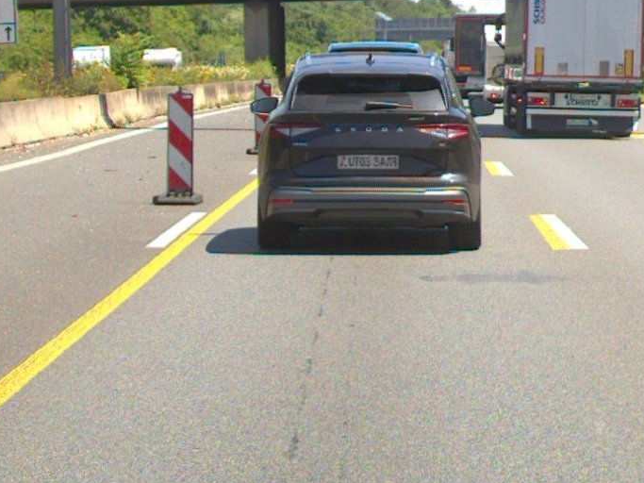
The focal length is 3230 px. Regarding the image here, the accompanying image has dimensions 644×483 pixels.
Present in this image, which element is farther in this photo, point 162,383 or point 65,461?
point 162,383

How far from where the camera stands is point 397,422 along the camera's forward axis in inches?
543

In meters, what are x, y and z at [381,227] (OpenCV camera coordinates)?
(0.47, -0.11, 25.56)

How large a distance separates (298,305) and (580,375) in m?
4.61

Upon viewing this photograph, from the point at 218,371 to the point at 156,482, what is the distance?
4222 mm

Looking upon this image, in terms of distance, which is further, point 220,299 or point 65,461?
point 220,299

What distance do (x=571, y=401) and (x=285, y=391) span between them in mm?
1354

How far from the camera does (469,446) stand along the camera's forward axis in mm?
12946

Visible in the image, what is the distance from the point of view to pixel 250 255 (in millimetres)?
25223

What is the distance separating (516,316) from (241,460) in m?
7.10

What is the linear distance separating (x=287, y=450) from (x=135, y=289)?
896 cm

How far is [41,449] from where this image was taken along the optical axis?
42.1 ft

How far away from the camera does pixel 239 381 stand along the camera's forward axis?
50.9 feet

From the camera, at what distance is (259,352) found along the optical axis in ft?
56.8

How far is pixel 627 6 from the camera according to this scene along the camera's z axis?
218 feet

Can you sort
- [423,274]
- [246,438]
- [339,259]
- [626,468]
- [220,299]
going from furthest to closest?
[339,259] > [423,274] > [220,299] > [246,438] > [626,468]

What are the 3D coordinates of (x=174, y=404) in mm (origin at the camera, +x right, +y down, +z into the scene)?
(-652, 719, 14485)

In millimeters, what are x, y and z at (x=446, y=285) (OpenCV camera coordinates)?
(851, 295, 22063)

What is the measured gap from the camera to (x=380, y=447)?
12.8 m

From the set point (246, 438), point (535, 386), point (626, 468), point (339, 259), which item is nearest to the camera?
point (626, 468)

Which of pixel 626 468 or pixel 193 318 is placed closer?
pixel 626 468

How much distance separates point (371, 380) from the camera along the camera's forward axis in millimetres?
15551

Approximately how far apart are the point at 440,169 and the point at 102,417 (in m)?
11.1
